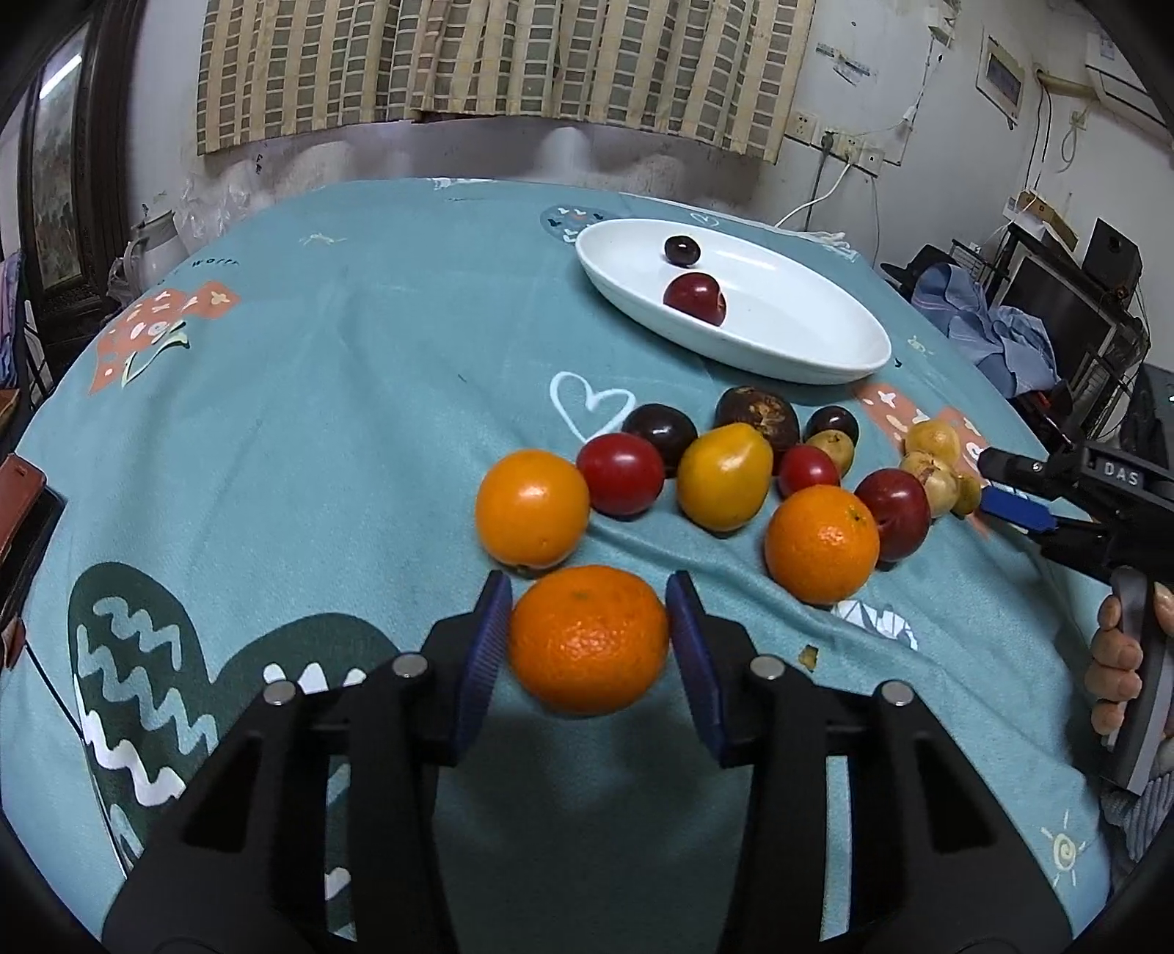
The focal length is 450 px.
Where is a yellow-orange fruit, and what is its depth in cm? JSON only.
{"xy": [723, 475], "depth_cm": 15.7}
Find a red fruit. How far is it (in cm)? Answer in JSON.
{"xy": [694, 299], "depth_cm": 24.9}
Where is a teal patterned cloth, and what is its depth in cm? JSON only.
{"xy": [330, 366], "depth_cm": 20.0}
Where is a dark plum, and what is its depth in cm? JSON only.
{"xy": [682, 251], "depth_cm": 35.8}
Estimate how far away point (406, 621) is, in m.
0.125
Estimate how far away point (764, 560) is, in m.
0.163
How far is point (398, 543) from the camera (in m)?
0.144
